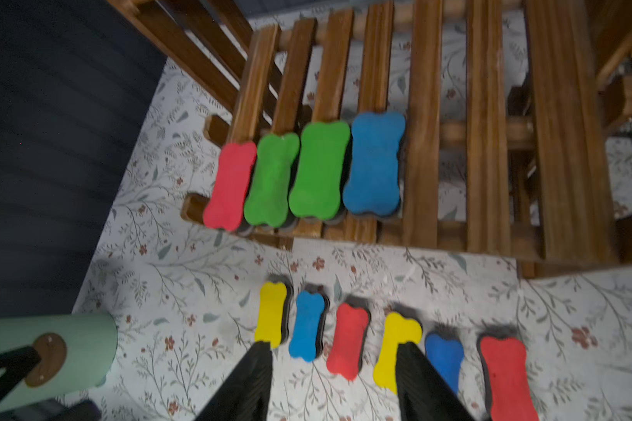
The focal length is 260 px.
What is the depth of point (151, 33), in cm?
18.8
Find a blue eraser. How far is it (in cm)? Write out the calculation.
Pixel: (374, 164)
Edge pixels: (370, 213), (377, 113)
Size in the image = √((377 − 370)² + (213 − 113)²) = 100 px
True size ≈ 6.9 cm
Distance = focal length × true size ÷ size in the image = 260 × 6.9 ÷ 100 = 17.9 cm
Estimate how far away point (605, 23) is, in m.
0.162
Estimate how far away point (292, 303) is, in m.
0.349
